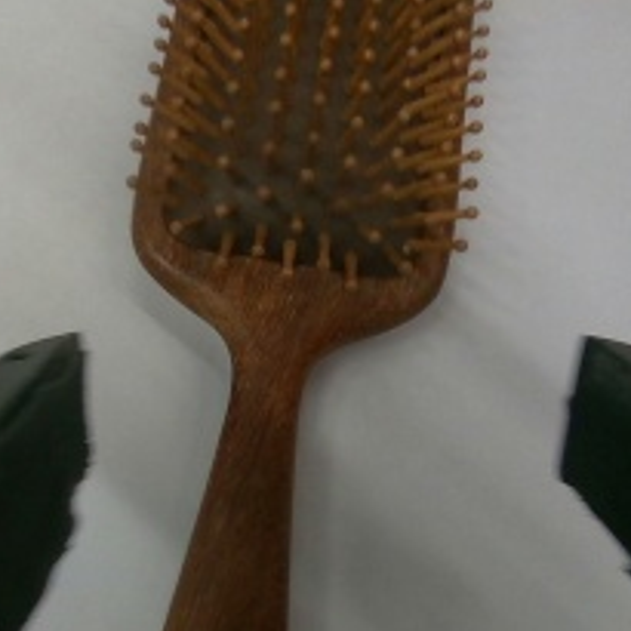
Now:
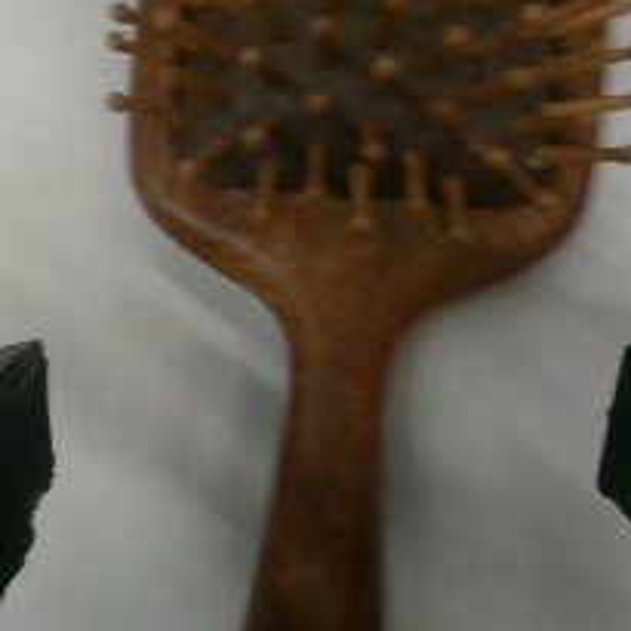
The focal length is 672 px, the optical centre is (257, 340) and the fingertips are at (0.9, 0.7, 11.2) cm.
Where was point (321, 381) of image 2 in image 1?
[255, 385]
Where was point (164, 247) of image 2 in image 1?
[148, 289]
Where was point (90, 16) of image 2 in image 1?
[110, 131]
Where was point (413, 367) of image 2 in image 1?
[321, 392]
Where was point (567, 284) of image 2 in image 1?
[432, 342]
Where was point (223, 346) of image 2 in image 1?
[181, 371]
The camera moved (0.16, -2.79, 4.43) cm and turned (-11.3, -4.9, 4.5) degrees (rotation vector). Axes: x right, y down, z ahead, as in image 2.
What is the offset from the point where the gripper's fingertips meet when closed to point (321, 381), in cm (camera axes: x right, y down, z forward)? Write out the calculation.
In image 1: (255, 385)
Lens distortion: small
Without the rotation = (255, 385) rotated by (11.3, 4.9, -4.5) degrees = (311, 250)
Parallax in y = 250 - 381 = -131 px
Pixels from centre = 250 - 340 = -90 px
Depth = (focal length · move down - pixels from centre · move ahead) / parallax = (672 · (-2.79) - (-90) · 4.43) / (-131) = (-1874.88 - (-398.7)) / (-131) = -1476.18 / (-131) = 11.3 cm
Right of the camera = (x - centre x) · depth / focal length = (321 - 257) · 11.3 / 672 = 1.1 cm
Down from the camera = (y - centre y) · depth / focal length = (381 - 340) · 11.3 / 672 = 0.7 cm
From the fingertips = (right, down, depth) - fingertips = (1.1, 0.7, 11.3) - (0.9, 0.7, 11.2) = (0.2, 0.0, 0.1) cm
Between the fingers? yes
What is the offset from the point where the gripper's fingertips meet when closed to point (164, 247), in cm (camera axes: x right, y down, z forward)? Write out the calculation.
In image 1: (148, 289)
Lens distortion: small
Without the rotation = (148, 289) rotated by (11.3, 4.9, -4.5) degrees = (195, 160)
Parallax in y = 160 - 247 = -87 px
Pixels from centre = 160 - 340 = -180 px
Depth = (focal length · move down - pixels from centre · move ahead) / parallax = (672 · (-2.79) - (-180) · 4.43) / (-87) = (-1874.88 - (-797.4)) / (-87) = -1077.48 / (-87) = 12.4 cm
Right of the camera = (x - centre x) · depth / focal length = (164 - 257) · 12.4 / 672 = -1.7 cm
Down from the camera = (y - centre y) · depth / focal length = (247 - 340) · 12.4 / 672 = -1.7 cm
From the fingertips = (right, down, depth) - fingertips = (-1.7, -1.7, 12.4) - (0.9, 0.7, 11.2) = (-2.6, -2.4, 1.2) cm
Between the fingers? no
